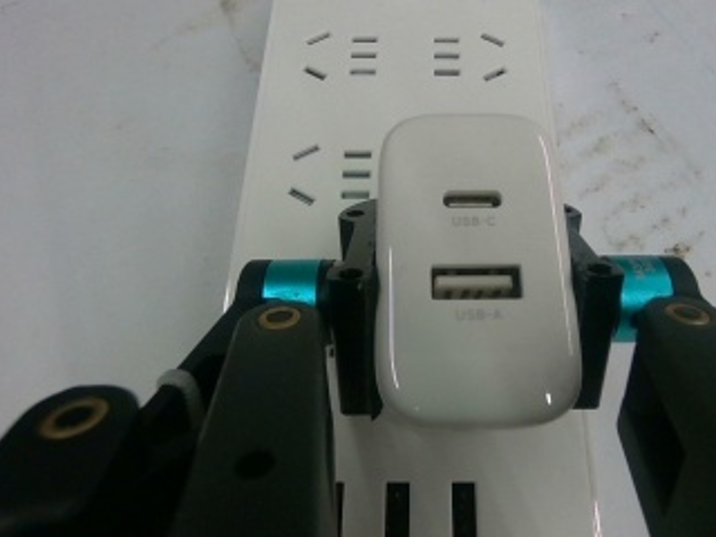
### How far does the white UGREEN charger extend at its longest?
6.1 cm

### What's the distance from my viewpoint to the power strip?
14.7 cm

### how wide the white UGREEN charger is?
3.5 cm

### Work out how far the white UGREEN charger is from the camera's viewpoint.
8.5 cm

